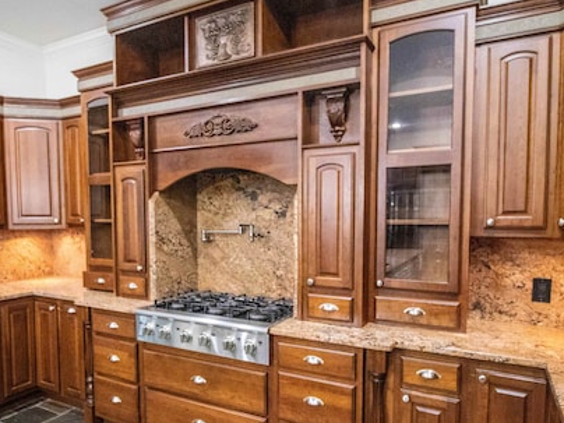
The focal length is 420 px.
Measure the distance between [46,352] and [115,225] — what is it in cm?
129

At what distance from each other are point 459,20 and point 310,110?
0.83 metres

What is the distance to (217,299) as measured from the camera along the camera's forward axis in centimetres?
301

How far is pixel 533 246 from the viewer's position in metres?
2.49

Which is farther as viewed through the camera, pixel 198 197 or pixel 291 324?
pixel 198 197

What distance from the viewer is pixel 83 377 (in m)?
3.07

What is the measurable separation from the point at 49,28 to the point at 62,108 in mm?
722

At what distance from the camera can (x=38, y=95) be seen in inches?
160

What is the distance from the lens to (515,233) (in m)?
2.26

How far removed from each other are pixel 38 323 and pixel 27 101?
193 cm

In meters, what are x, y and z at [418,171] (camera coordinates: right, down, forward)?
(0.71, -0.20, 2.38)

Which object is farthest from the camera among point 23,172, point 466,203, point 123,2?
point 23,172

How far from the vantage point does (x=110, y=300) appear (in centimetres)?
295

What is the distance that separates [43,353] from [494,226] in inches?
134

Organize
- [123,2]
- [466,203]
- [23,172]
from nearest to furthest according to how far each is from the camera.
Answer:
[466,203] → [123,2] → [23,172]

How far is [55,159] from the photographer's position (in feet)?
11.9

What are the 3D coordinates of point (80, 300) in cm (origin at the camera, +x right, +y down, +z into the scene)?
(-150, 66, 295)

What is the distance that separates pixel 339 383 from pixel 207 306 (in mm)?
1004

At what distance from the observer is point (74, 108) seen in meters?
3.60

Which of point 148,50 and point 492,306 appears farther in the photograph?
point 148,50

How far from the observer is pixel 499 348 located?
81.3 inches

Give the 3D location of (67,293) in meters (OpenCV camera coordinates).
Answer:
(-1.73, 0.66, 3.20)

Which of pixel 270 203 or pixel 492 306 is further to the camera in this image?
pixel 270 203
